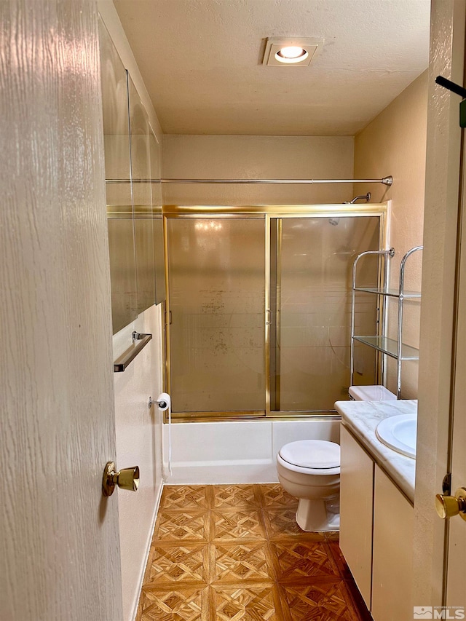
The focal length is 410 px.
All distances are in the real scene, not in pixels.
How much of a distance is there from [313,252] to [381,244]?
47cm

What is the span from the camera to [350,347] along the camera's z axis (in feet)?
9.61

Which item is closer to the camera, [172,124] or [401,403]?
[401,403]

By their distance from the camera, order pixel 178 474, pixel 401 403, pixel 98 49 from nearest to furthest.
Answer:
pixel 98 49
pixel 401 403
pixel 178 474

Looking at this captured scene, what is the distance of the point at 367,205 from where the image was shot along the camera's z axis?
2.65 metres

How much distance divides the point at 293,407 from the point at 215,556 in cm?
119

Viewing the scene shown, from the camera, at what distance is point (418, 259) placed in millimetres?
2215

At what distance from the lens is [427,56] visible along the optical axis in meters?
1.97

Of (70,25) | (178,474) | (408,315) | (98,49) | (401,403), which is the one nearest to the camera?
(70,25)

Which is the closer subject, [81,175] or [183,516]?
[81,175]

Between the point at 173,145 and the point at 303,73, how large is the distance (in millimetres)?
1303

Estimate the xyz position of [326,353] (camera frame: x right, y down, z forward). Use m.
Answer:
(0.68, 0.31, 3.00)

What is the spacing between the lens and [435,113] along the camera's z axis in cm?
91

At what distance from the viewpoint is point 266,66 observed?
202cm

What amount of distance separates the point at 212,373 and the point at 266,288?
2.41 feet

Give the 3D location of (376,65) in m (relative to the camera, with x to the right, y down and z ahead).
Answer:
(0.71, -1.21, 2.03)

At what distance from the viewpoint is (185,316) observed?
2.94 meters

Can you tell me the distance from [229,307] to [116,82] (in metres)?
1.92

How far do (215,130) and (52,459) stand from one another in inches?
115

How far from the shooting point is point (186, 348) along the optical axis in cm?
296

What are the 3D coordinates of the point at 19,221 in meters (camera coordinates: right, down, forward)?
(-0.24, -0.10, 0.46)

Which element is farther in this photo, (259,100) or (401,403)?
(259,100)

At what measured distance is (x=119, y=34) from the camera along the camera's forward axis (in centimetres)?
162
